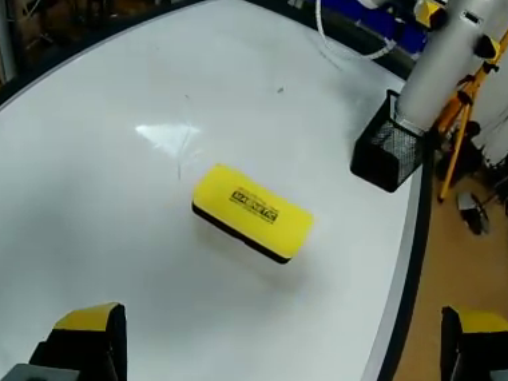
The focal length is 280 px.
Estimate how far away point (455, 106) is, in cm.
156.8
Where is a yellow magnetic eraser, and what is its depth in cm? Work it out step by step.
Pixel: (230, 201)
Edge pixels: (199, 182), (303, 243)
Span in the image = sqrt((303 - 199)^2 + (243 - 182)^2) = 121 px
True span: about 11.1 cm
Depth = focal length * true span / span in the image = 280 * 11.1 / 121 = 25.7 cm
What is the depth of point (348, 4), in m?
1.582
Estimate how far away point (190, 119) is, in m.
0.331
